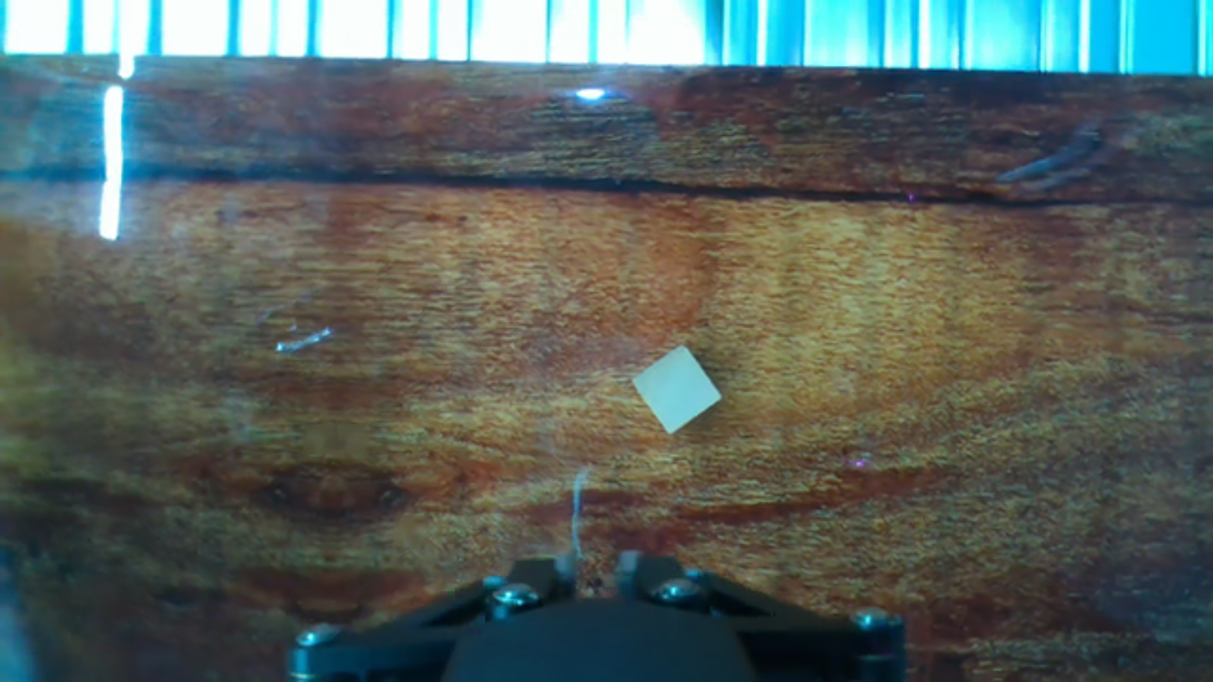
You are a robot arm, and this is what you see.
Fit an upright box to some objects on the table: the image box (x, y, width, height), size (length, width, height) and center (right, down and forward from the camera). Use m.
white square block: [633, 347, 89, 87], [0.031, 0.031, 0.025], [0.033, 0.023, 0.410] m

